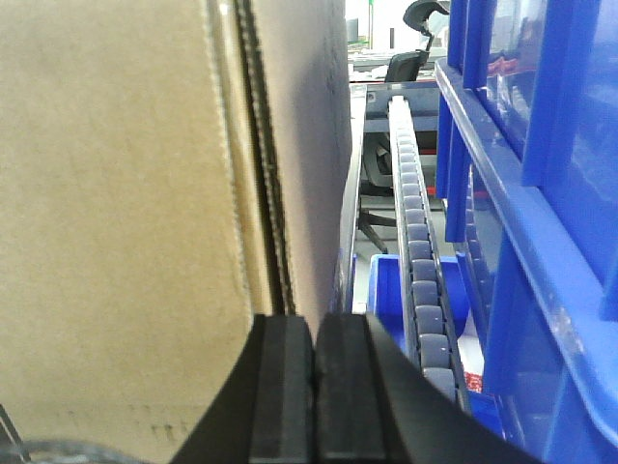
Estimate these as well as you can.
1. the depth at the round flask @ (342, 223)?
I don't see the round flask anywhere in the frame.
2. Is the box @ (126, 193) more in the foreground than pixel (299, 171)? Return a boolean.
True
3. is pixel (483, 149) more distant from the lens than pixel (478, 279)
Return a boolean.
False
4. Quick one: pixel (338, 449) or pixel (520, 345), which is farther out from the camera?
Pixel (520, 345) sits farther back.
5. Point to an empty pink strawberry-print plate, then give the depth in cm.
I'd need a view that shows the empty pink strawberry-print plate, and this one doesn't.
